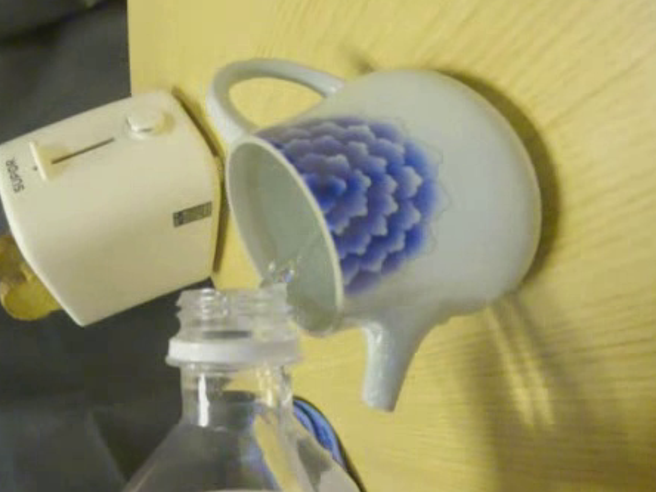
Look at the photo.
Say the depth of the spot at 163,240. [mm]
358 millimetres
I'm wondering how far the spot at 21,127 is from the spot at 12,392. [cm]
33.5 centimetres
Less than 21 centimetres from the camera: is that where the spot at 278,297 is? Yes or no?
yes
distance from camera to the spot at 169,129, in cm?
33.3 centimetres
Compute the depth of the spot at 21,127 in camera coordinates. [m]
0.396 metres
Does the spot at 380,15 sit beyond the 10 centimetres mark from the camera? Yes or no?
yes
